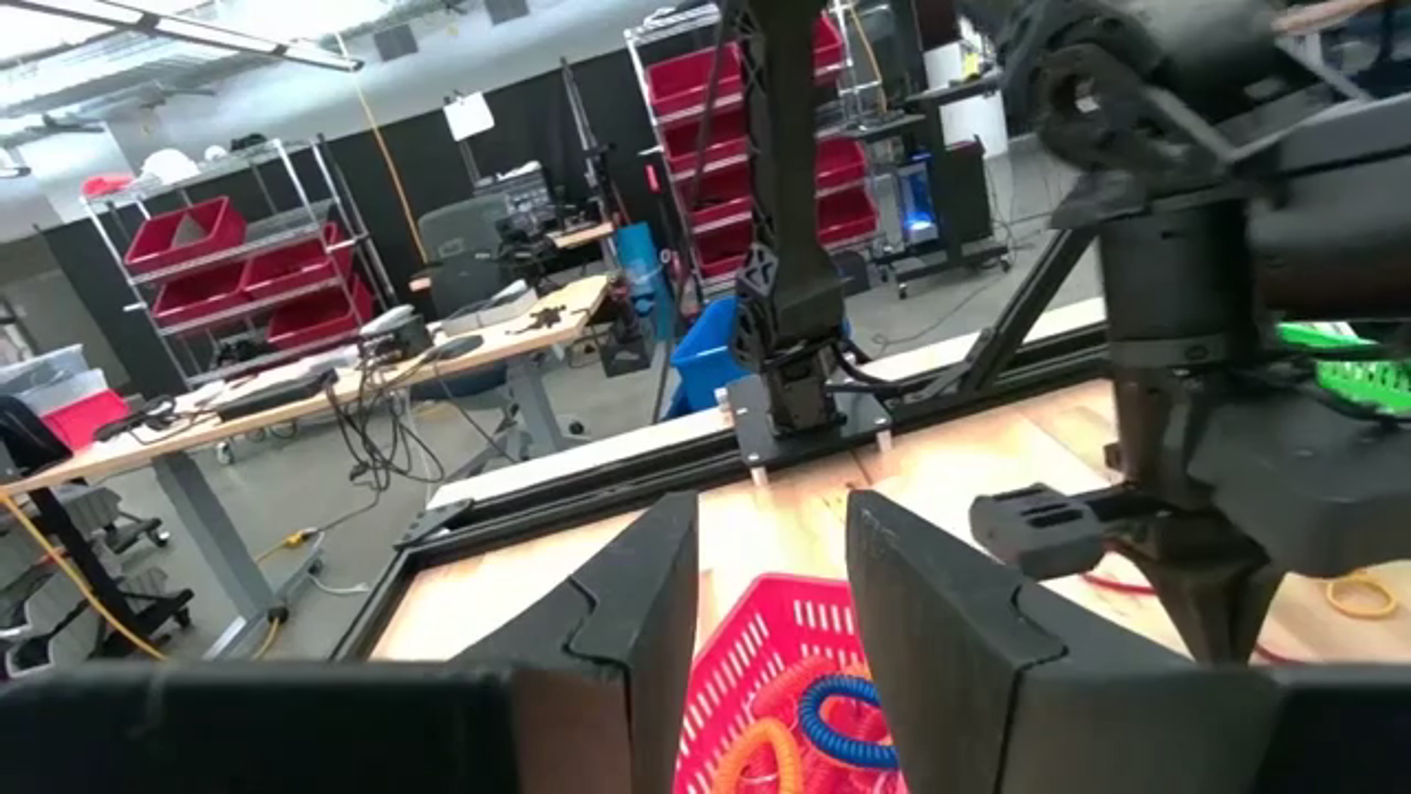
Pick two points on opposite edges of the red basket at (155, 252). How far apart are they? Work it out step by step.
Real span ≈ 61.8 cm
Edges: (129, 251), (241, 218)
Span in pixels = √((241 - 129)² + (251 - 218)²) = 117 px
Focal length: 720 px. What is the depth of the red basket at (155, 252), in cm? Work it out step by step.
Distance = focal length × real span / span in pixels = 720 × 61.8 / 117 = 380.3 cm
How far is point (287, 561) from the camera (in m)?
2.630
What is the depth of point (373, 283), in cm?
388.7
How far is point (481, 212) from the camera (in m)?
2.582
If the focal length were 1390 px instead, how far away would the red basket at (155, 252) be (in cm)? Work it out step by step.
Distance = focal length × real span / span in pixels = 1390 × 61.8 / 117 = 734.2 cm
